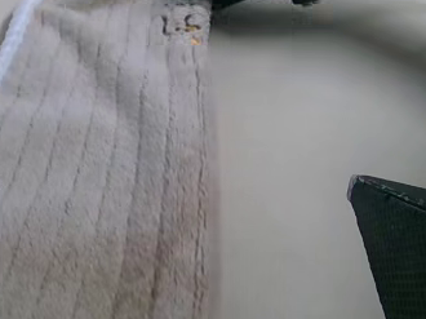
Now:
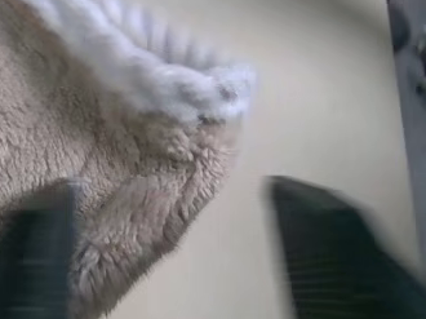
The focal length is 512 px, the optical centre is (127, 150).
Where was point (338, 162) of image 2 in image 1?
[421, 121]
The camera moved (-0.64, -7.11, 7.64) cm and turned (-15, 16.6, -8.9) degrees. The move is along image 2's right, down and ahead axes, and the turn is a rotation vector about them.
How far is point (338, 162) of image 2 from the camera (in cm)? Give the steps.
Same point in image 1: (421, 121)
Lens distortion: small
With the camera's turn undone = (421, 121) rotated by (15, -16.6, 8.9) degrees = (265, 25)
Parallax in y = 25 - 162 = -137 px
Pixels from centre = 25 - 150 = -125 px
Depth = (focal length * move down - pixels from centre * move ahead) / parallax = (512 * (-7.11) - (-125) * 7.64) / (-137) = (-3640.32 - (-955)) / (-137) = -2685.32 / (-137) = 19.6 cm
